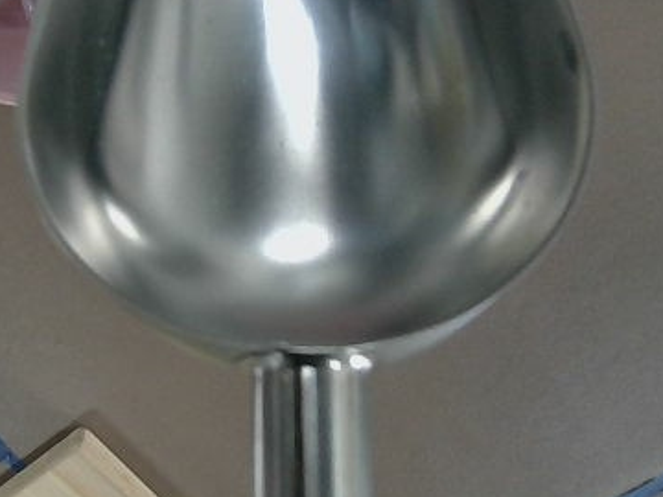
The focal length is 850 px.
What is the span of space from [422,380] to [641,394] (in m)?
0.11

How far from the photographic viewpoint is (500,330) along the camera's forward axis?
15.76 inches

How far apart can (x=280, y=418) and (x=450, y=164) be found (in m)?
0.04

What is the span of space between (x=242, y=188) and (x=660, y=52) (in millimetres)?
304

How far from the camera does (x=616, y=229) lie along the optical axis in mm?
391

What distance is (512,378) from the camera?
41.0cm

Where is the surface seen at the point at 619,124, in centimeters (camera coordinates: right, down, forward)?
(11.9, -5.1, 37.5)

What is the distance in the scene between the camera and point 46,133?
118 mm

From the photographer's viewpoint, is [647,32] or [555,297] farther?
[555,297]

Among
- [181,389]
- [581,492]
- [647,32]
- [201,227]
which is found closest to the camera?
[201,227]

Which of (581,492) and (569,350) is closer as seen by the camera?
(569,350)

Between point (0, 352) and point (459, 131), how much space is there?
0.31 m

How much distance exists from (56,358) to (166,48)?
0.959 feet

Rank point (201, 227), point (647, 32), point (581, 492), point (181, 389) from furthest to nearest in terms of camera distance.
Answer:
point (581, 492) > point (181, 389) > point (647, 32) > point (201, 227)

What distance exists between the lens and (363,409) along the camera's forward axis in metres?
0.11

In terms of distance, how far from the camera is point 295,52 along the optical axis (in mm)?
110

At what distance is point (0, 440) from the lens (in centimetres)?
38.4

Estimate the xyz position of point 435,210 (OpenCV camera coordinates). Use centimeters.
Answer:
(1.3, -0.5, 11.3)

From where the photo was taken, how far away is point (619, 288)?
401 mm

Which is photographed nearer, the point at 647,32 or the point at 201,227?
the point at 201,227

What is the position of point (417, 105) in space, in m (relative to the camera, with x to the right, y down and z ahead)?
(0.011, -0.018, 0.113)

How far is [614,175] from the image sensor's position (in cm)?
38.2

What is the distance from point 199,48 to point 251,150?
0.049 feet
